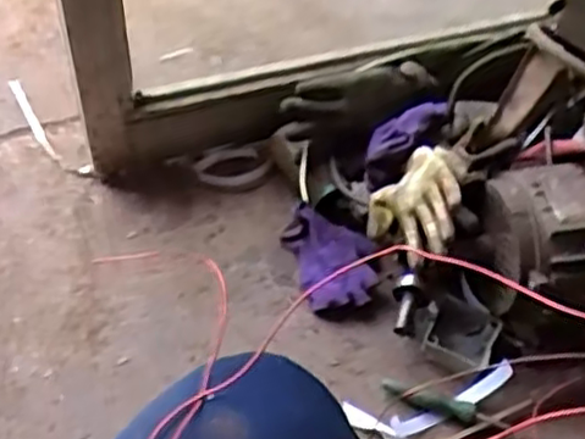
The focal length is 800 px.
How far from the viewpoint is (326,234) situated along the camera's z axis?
92.4 cm

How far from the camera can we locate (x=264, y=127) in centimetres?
100.7

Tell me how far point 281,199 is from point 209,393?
64.2 cm

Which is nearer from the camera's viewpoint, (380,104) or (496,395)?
(496,395)

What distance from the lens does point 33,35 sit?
1.137 meters

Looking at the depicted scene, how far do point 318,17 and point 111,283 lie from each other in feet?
1.764

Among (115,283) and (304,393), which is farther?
(115,283)

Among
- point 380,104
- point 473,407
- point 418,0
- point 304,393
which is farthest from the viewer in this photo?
point 418,0

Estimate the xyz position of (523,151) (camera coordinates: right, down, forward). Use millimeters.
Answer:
(246, -72, 871)

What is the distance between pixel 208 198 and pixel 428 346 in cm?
31.9

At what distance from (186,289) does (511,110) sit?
41.0cm

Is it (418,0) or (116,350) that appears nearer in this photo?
(116,350)

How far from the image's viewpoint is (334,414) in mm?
379

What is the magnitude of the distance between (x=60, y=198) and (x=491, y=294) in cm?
53.4

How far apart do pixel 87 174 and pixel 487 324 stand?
0.513 meters

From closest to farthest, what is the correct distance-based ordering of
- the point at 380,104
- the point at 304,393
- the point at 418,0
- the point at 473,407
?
1. the point at 304,393
2. the point at 473,407
3. the point at 380,104
4. the point at 418,0

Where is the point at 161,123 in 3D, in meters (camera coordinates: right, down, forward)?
(-0.156, -0.114, 0.953)

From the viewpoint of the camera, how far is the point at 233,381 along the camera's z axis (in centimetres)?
34.9

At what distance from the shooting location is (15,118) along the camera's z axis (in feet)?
3.397

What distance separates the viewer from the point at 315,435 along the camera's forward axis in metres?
0.355

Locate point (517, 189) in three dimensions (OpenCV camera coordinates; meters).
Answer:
(0.230, -0.030, 0.836)

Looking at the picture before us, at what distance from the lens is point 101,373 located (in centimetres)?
86.1

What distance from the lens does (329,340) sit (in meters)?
0.901
